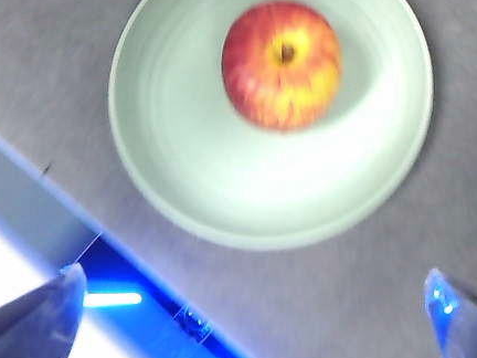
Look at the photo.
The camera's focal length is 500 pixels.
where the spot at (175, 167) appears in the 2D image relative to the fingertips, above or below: above
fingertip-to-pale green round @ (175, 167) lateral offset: 5.6 centimetres left
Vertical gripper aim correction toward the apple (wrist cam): up
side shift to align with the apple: 1.3 centimetres right
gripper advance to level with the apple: 15.4 centimetres
